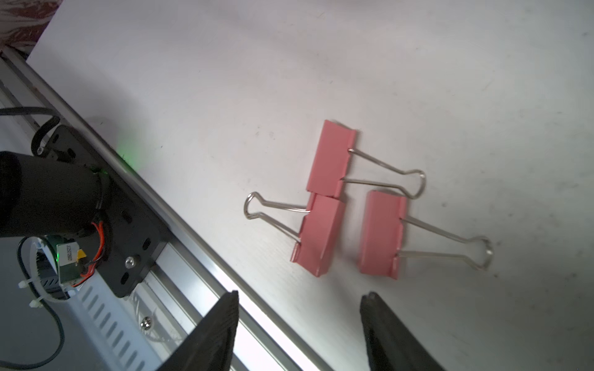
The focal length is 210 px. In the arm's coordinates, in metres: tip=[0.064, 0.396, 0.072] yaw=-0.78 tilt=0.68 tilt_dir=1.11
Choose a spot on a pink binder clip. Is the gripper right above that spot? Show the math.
Pink binder clip: pixel (386, 217)
Where the gripper would land: (316, 276)
Gap right in the picture ~ 0.048 m
Gap up in the picture ~ 0.037 m
Picture right, in the arm's axes = (cos(yaw), sin(yaw)) = (cos(-0.78), sin(-0.78)) = (0.711, -0.703)
Picture up, in the arm's axes = (-sin(yaw), cos(yaw)) = (0.703, 0.711)
Move = gap right * picture right + gap up * picture up = 0.048 * (0.711, -0.703) + 0.037 * (0.703, 0.711) = (0.060, -0.007) m
Target = tip + move = (0.064, 0.396) + (0.060, -0.007) = (0.124, 0.389) m
Length of the move = sqrt(0.060**2 + (-0.007)**2) = 0.060 m
Lined up (within 0.02 m)? 0.060 >= 0.02, so no
